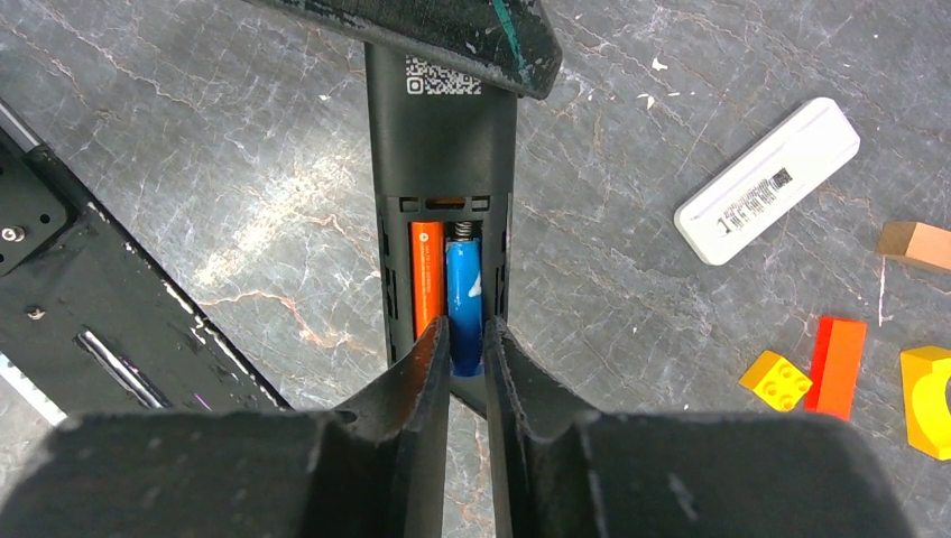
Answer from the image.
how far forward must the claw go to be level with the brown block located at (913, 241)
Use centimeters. 14.0
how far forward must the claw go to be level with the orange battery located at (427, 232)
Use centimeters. 1.4
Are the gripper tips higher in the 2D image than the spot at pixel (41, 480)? yes
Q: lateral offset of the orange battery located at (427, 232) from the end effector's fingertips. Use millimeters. 11 left
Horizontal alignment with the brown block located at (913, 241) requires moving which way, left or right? right
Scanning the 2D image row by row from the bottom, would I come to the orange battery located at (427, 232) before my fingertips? no
